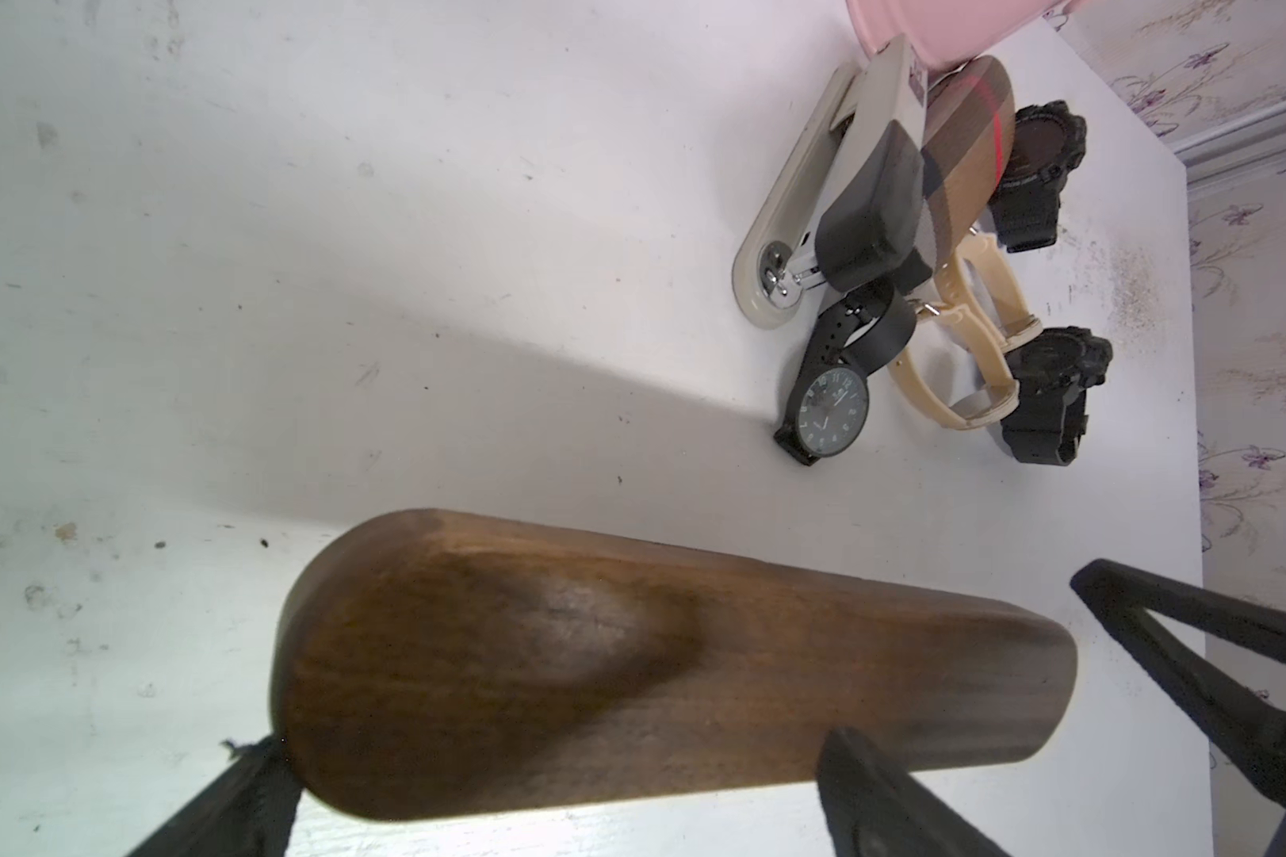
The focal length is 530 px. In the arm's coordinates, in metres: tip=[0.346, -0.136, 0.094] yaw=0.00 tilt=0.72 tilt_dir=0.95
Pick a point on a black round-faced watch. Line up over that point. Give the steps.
Black round-faced watch: at (828, 395)
Spot straight below the gripper: (555, 750)
Offset right in the picture ≈ 0.169 m
Offset up in the picture ≈ 0.090 m
Picture right, in the arm's axes = (cos(yaw), sin(yaw)) = (cos(0.00), sin(0.00)) = (1.000, 0.000)
Picture up, in the arm's axes = (-sin(yaw), cos(yaw)) = (0.000, 1.000)
Move = offset right × picture right + offset up × picture up = 0.169 × (1.000, 0.000) + 0.090 × (0.000, 1.000) = (0.169, 0.090) m
Target = tip + move = (0.346, -0.136) + (0.169, 0.090) = (0.515, -0.046) m
Length of the move = √(0.169² + 0.090²) = 0.191 m
Lined up to begin with (within 0.02 m)? 0.191 ≥ 0.02, so no
